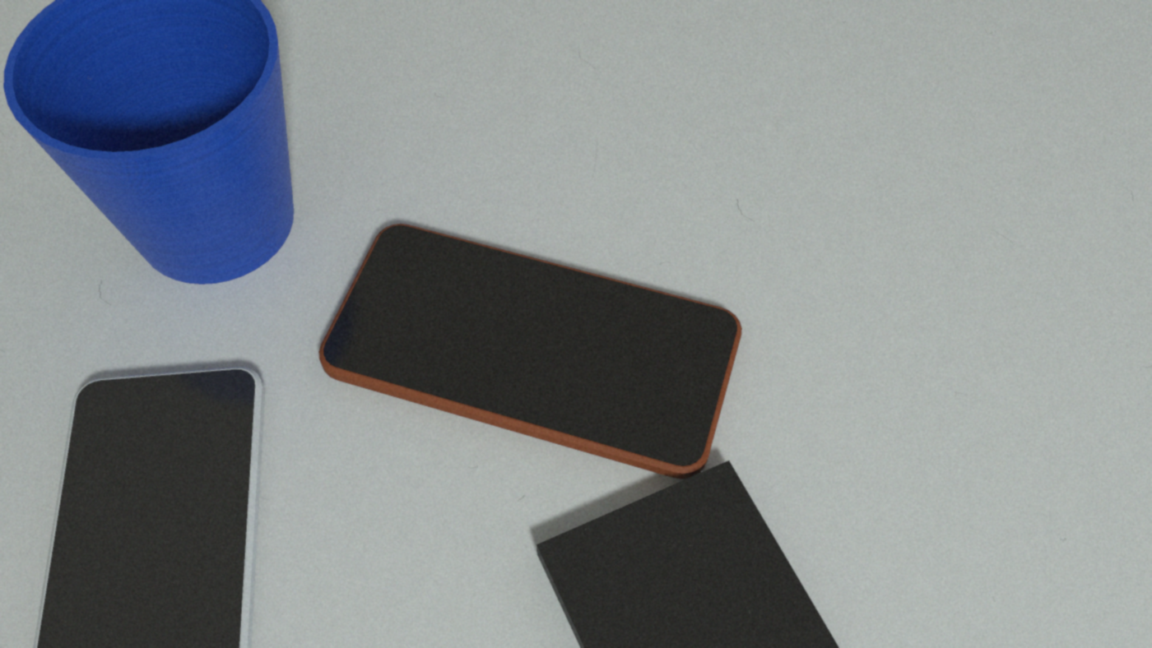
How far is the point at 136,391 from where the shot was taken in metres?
0.394

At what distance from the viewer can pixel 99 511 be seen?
1.212ft

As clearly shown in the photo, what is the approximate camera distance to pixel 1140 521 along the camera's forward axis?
14.99 inches

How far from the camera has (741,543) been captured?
365 mm

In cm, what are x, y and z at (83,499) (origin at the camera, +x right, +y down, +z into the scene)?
(-16.9, 6.0, 37.2)

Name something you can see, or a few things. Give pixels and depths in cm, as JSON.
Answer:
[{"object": "cup", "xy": [158, 99], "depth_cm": 42.7}]

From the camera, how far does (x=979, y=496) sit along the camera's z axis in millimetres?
385

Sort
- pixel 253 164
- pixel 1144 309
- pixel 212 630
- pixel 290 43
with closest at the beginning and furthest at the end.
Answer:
pixel 212 630, pixel 253 164, pixel 1144 309, pixel 290 43

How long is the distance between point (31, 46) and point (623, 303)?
0.229 metres

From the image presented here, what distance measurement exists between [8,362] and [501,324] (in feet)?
0.614

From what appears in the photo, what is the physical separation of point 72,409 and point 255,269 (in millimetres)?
86

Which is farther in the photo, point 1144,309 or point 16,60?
point 1144,309

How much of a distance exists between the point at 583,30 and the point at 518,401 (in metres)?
0.202

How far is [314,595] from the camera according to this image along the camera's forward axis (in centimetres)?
36.3

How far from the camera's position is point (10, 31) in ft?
1.644

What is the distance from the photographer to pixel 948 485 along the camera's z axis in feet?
1.270

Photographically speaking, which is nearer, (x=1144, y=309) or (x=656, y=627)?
(x=656, y=627)

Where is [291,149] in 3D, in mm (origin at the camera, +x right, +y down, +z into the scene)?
(-123, -75, 466)
